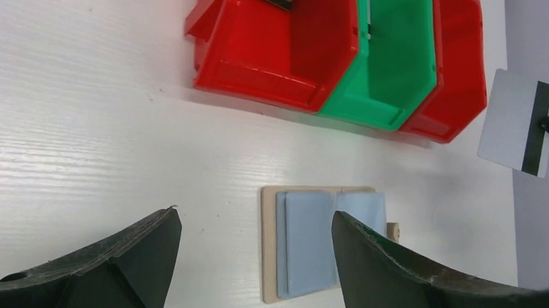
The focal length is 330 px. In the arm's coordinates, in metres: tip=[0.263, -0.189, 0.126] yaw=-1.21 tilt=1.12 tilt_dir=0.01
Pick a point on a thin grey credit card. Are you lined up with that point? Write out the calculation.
Thin grey credit card: pixel (515, 139)
Where the gripper would land if it went straight down: (168, 218)
Offset right in the image ≈ 0.233 m
Offset up in the image ≈ 0.065 m
Image right, in the arm's axes = (cos(yaw), sin(yaw)) = (cos(-1.21), sin(-1.21)) = (0.353, -0.936)
Image up, in the arm's axes = (-sin(yaw), cos(yaw)) = (0.936, 0.353)
Move = offset right * image right + offset up * image up = 0.233 * (0.353, -0.936) + 0.065 * (0.936, 0.353) = (0.143, -0.195) m
Goal = tip + move = (0.263, -0.189) + (0.143, -0.195) = (0.406, -0.384) m
Distance to move = sqrt(0.143^2 + (-0.195)^2) = 0.242 m
Lined up (within 0.02 m)? 0.242 >= 0.02, so no
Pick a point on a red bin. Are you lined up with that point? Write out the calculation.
Red bin: pixel (277, 53)
Where the gripper would land if it went straight down: (168, 218)
Offset right in the image ≈ 0.098 m
Offset up in the image ≈ 0.160 m
Image right, in the arm's axes = (cos(yaw), sin(yaw)) = (cos(-1.21), sin(-1.21)) = (0.353, -0.936)
Image up, in the arm's axes = (-sin(yaw), cos(yaw)) = (0.936, 0.353)
Move = offset right * image right + offset up * image up = 0.098 * (0.353, -0.936) + 0.160 * (0.936, 0.353) = (0.184, -0.035) m
Goal = tip + move = (0.263, -0.189) + (0.184, -0.035) = (0.447, -0.224) m
Distance to move = sqrt(0.184^2 + (-0.035)^2) = 0.187 m
Lined up (within 0.02 m)? 0.187 >= 0.02, so no
